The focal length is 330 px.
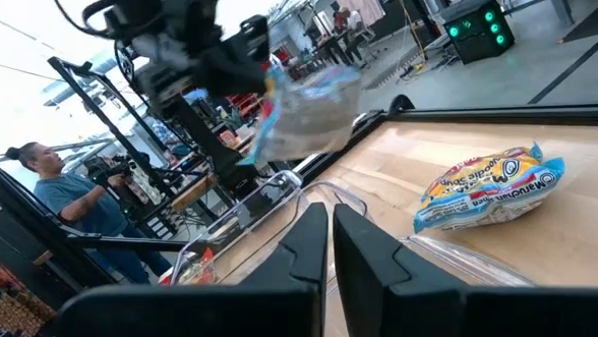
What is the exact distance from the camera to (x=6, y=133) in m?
3.564

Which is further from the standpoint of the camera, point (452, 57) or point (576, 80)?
point (452, 57)

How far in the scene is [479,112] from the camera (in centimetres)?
49.5

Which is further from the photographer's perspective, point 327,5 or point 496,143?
point 327,5

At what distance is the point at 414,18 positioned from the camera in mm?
4174

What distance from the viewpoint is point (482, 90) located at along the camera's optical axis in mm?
2579

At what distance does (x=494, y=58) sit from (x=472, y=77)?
12.47 inches

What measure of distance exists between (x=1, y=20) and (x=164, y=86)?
4.442 metres

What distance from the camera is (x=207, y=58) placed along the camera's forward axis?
353 mm

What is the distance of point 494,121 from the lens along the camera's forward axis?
0.472 metres

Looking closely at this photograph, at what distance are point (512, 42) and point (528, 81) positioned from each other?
1.053 metres

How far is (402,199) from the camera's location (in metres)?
0.472

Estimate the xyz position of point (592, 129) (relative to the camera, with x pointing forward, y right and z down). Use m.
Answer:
(0.345, 0.311, -0.041)

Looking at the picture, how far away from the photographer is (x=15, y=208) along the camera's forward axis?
0.643m

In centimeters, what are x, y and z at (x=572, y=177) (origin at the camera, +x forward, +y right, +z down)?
(31.2, 26.2, 0.9)

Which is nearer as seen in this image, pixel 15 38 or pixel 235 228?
pixel 235 228

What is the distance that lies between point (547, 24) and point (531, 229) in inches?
135.65
